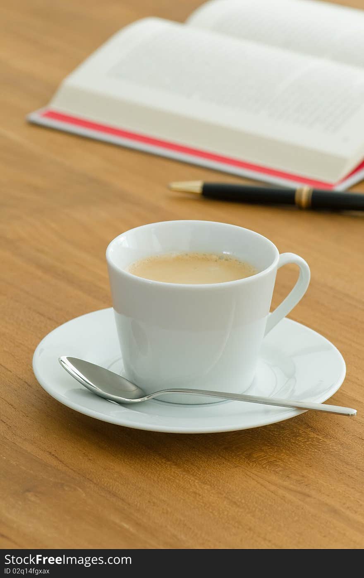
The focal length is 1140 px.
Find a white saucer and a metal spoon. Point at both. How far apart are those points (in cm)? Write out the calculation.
White saucer: at (275, 377), depth ~ 55.0 cm
Metal spoon: at (137, 395), depth ~ 52.7 cm
Difference in the image plane ~ 6.6 cm
Depth difference = 55.0 - 52.7 = 2.3 cm
Straight-line distance = sqrt(difference in the image plane**2 + depth difference**2) = sqrt(6.6**2 + 2.3**2) = 7.0 cm
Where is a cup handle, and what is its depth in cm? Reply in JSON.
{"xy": [294, 292], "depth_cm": 55.9}
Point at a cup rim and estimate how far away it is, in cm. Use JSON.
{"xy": [191, 285], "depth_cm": 50.1}
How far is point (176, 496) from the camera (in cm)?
48.2
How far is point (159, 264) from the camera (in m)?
0.554
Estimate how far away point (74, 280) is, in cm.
68.5
